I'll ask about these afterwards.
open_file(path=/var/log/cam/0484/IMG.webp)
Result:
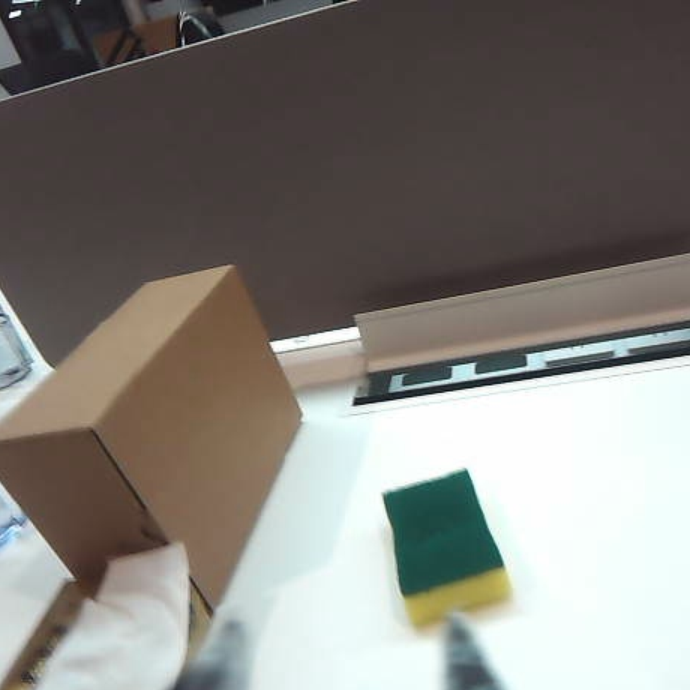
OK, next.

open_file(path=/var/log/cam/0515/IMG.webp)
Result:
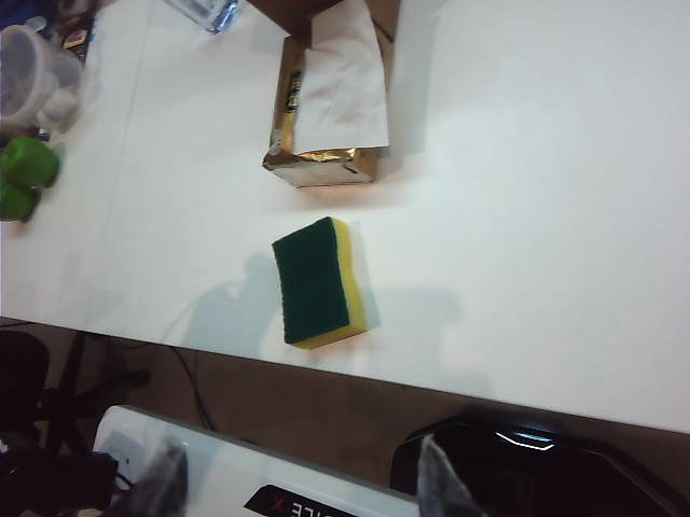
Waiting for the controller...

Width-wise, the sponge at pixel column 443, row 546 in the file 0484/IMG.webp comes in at 2.7in.
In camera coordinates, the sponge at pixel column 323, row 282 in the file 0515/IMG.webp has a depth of 16.9in.
